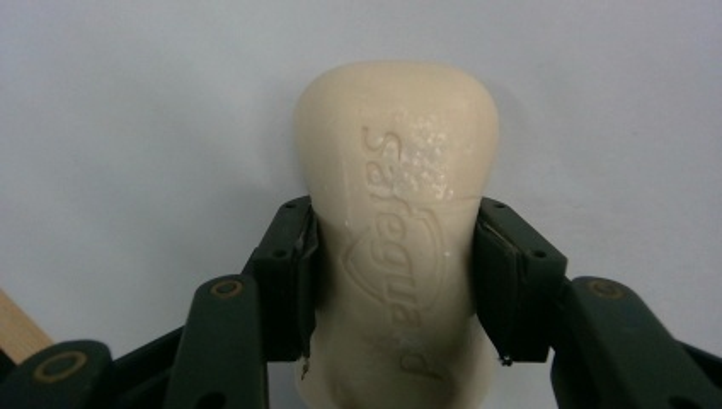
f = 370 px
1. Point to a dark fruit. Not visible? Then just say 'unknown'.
unknown
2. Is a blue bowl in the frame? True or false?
false
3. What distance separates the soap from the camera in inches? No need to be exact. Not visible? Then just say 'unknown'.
about 3 inches
